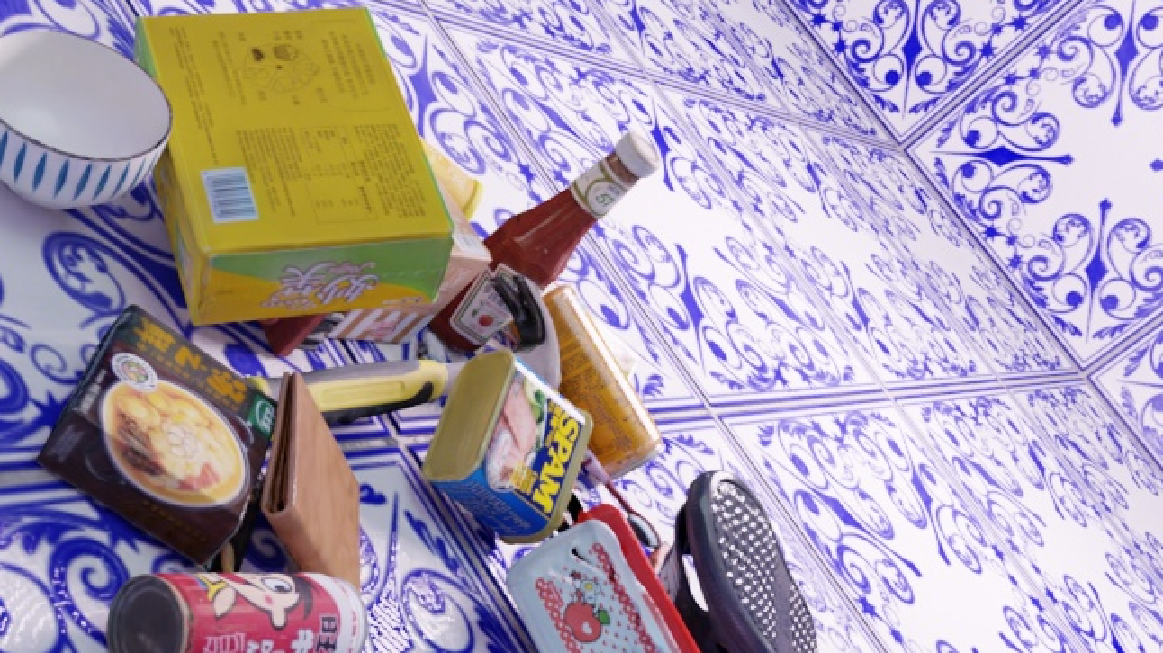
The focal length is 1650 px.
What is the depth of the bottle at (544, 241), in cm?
118.7
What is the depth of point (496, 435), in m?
1.04
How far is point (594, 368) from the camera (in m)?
1.21
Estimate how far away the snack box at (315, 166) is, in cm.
102.4
